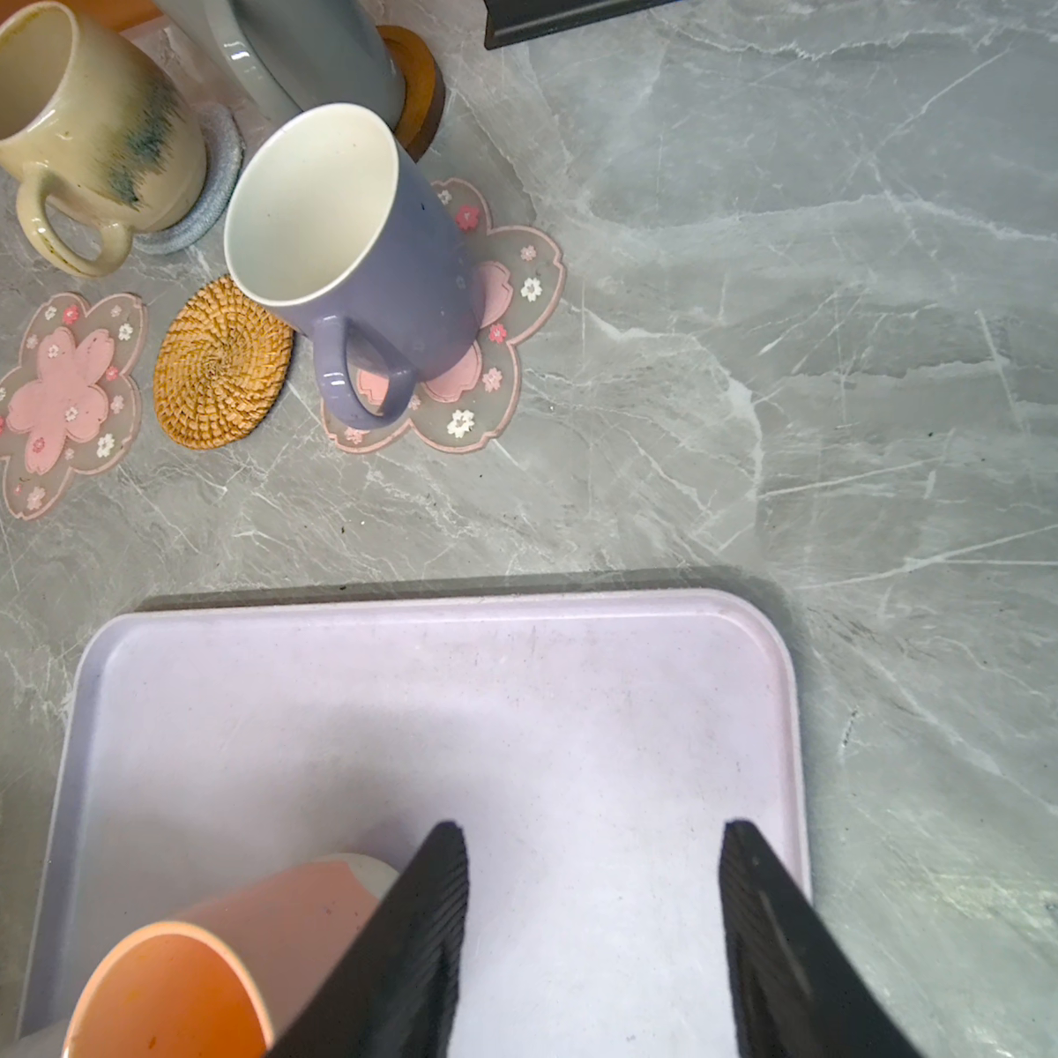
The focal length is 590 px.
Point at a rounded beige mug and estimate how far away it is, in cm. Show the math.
Position in the image: (79, 115)
Edges: (16, 177), (159, 69)
Size in pixels = sqrt((159 - 16)**2 + (177 - 69)**2) = 179 px
Actual size ~ 9.6 cm
Depth = focal length * actual size / size in pixels = 590 * 9.6 / 179 = 31.6 cm
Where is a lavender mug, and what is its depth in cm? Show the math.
Position in the image: (397, 321)
Edges: (279, 316), (438, 201)
Size in pixels = sqrt((438 - 279)**2 + (316 - 201)**2) = 196 px
Actual size ~ 8.0 cm
Depth = focal length * actual size / size in pixels = 590 * 8.0 / 196 = 24.1 cm
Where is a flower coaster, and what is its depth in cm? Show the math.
Position in the image: (62, 413)
Edges: (55, 502), (67, 293)
Size in pixels = sqrt((67 - 55)**2 + (502 - 293)**2) = 209 px
Actual size ~ 14.7 cm
Depth = focal length * actual size / size in pixels = 590 * 14.7 / 209 = 41.5 cm
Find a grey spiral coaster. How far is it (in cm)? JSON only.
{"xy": [185, 233], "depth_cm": 39.4}
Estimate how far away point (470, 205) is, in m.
0.332
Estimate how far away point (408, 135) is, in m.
0.346
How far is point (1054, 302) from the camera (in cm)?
23.5
